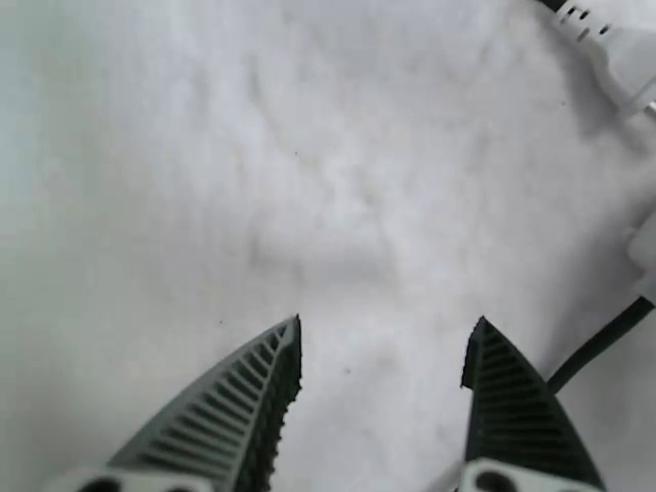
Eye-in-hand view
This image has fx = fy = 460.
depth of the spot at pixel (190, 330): 6.5 inches
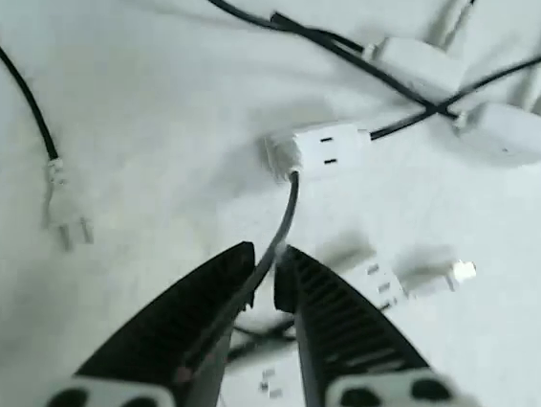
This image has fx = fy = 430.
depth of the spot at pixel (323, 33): 10.2 inches
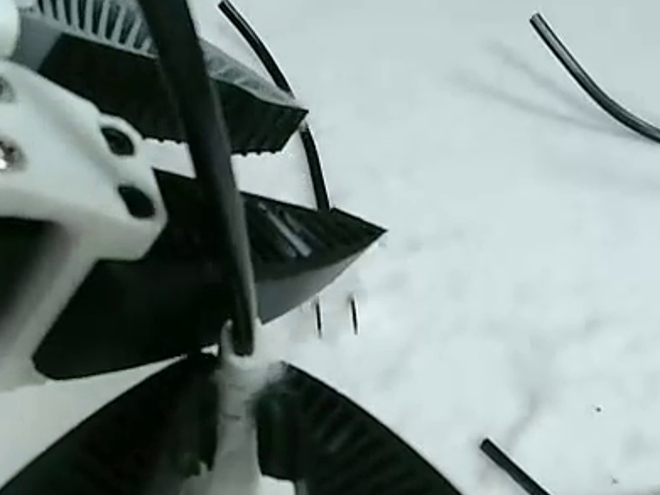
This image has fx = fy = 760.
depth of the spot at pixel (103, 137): 3.8 inches
